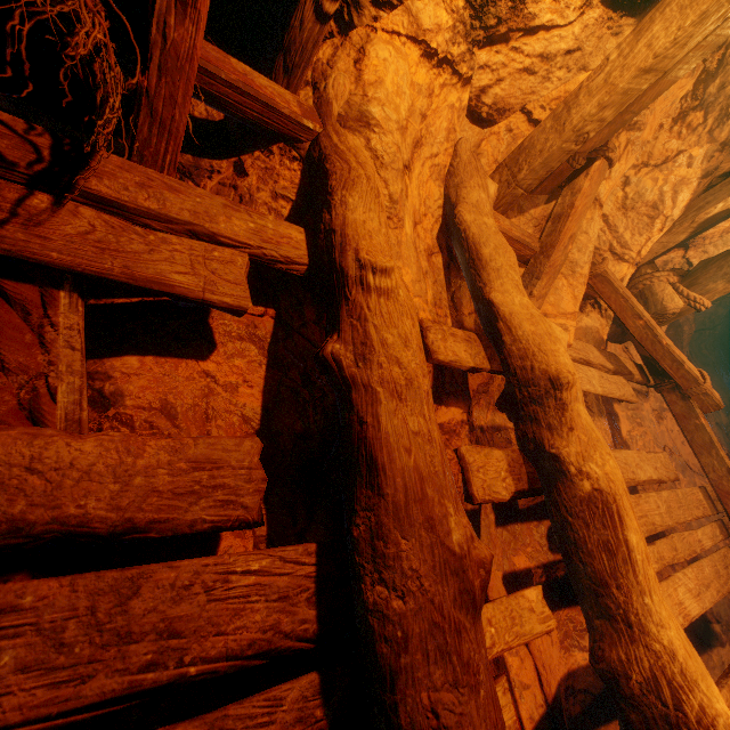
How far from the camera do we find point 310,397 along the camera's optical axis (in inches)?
62.7

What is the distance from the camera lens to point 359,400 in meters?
1.13

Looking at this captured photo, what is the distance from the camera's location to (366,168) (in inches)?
65.6

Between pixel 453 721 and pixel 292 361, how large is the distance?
1.24 metres

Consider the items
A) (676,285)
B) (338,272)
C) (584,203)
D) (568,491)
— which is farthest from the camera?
(676,285)

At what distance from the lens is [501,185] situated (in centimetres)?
264

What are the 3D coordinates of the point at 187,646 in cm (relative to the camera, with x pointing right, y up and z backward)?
(-39, -62, -80)

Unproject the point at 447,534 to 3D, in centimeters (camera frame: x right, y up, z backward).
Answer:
(22, -45, -98)

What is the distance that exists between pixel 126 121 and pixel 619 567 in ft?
9.59

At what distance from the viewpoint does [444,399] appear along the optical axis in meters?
2.22

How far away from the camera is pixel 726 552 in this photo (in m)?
2.96

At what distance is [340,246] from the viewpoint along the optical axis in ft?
4.70

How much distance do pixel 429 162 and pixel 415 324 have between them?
1.65 m

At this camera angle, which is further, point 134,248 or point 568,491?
point 568,491

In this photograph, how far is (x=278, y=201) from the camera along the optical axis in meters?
1.77

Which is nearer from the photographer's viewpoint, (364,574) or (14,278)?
(364,574)

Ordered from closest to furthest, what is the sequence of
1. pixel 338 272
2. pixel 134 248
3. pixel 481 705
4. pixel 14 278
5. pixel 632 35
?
pixel 481 705 < pixel 14 278 < pixel 134 248 < pixel 338 272 < pixel 632 35

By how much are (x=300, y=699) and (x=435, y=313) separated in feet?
6.30

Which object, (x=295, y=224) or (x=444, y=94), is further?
(x=444, y=94)

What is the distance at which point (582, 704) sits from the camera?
2408mm

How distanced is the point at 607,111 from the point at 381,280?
6.72 feet

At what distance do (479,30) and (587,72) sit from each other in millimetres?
904

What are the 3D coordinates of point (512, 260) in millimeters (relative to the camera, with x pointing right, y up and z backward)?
(904, 639, -2234)
